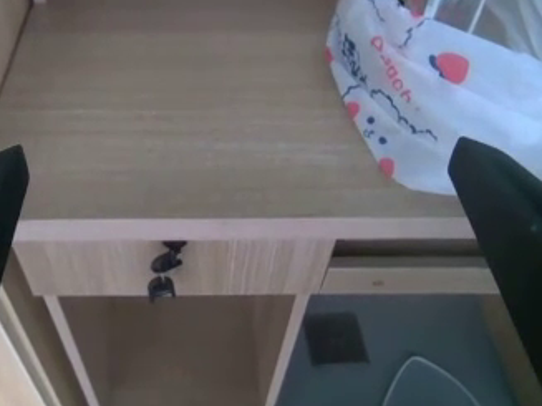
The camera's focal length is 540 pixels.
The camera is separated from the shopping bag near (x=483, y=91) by 16.8 in.
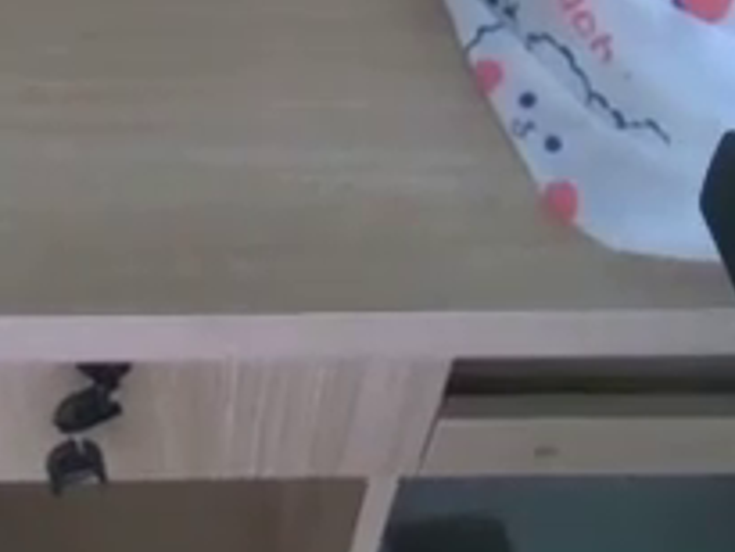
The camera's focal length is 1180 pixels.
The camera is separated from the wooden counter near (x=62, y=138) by 18.9 in.
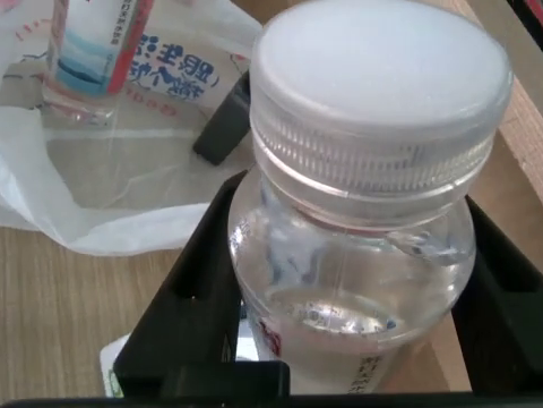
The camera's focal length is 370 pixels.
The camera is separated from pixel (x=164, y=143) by 14.8 in.
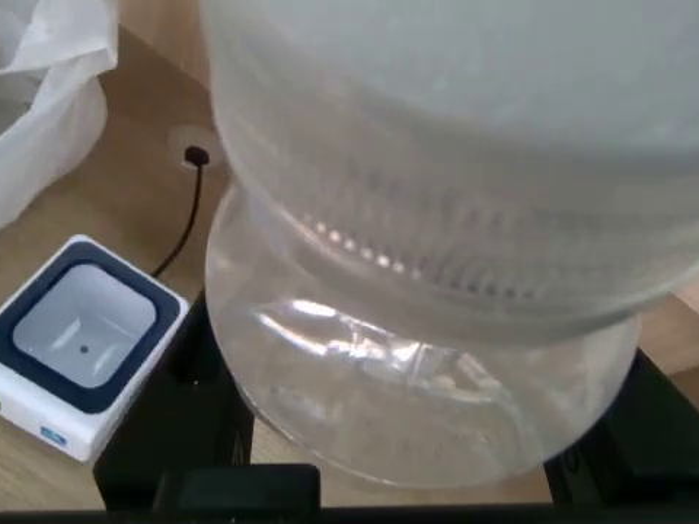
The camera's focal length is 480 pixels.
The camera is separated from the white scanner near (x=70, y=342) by 10.8 in.
